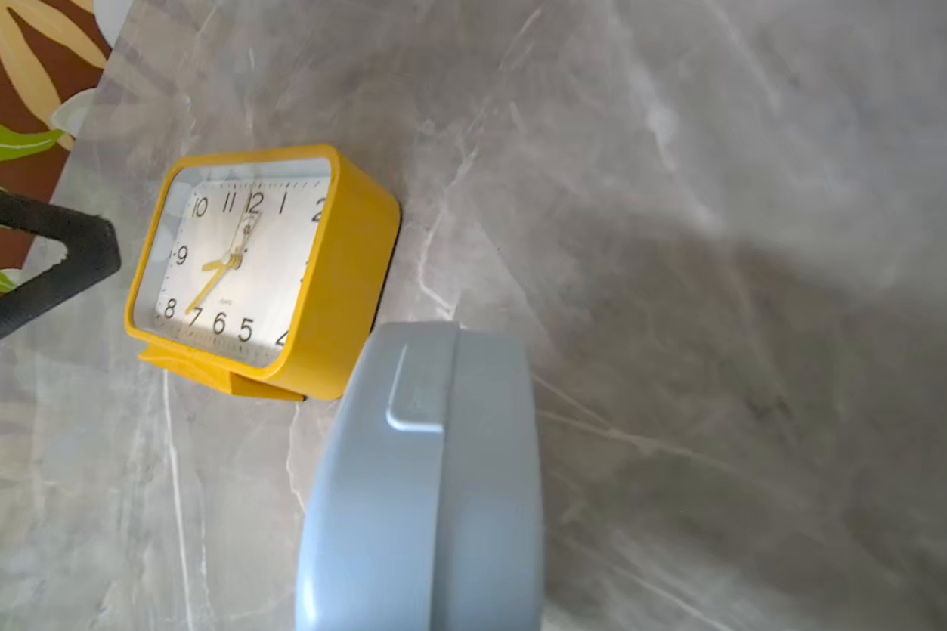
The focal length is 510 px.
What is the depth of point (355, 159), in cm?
26.4
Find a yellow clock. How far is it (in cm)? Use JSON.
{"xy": [273, 227], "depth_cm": 24.4}
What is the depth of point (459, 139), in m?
0.227
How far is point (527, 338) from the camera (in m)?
0.190
